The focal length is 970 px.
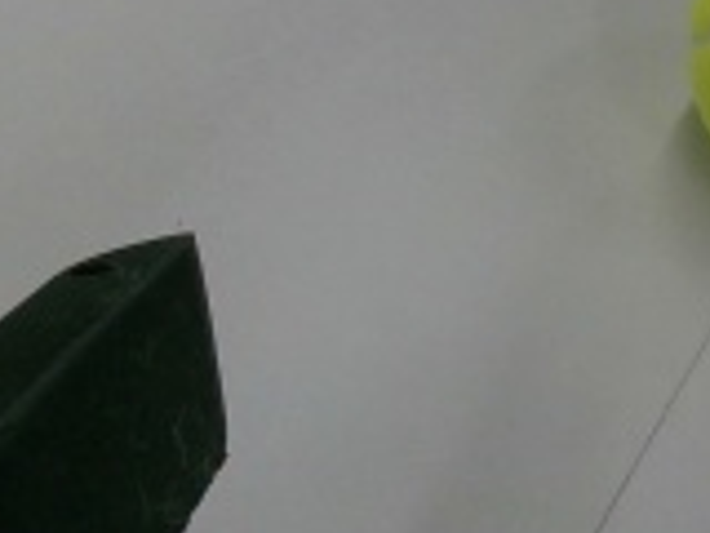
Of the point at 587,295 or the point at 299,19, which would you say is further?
the point at 299,19

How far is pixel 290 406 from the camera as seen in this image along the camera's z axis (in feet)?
0.576

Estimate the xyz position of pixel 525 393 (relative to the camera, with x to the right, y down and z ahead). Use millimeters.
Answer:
(32, 23, 177)

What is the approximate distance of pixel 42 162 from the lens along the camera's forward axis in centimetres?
20.7

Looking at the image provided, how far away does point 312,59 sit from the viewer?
0.225 meters

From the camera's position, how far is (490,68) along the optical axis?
8.88 inches

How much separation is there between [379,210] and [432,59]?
0.046 metres

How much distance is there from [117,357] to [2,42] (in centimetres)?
15.8

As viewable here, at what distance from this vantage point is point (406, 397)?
17.6 cm

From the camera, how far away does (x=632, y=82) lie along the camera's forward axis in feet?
0.737

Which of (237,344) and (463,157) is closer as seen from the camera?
(237,344)

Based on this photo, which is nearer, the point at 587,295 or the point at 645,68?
the point at 587,295

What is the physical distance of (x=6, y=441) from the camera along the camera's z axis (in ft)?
0.234

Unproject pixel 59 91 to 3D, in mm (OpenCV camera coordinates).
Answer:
(-58, -35, 218)

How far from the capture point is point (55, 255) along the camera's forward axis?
194 mm

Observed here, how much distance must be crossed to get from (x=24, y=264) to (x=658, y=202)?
0.125m

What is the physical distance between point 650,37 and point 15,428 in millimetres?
199

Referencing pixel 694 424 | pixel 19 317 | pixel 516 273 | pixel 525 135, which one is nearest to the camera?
pixel 19 317

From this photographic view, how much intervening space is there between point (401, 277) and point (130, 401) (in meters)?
0.108

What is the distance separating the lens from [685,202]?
0.203 metres

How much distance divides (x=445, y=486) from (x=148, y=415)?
8.6cm

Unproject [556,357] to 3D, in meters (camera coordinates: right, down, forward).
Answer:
(0.039, 0.017, 0.181)

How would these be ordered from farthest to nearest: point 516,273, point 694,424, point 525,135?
point 525,135, point 516,273, point 694,424
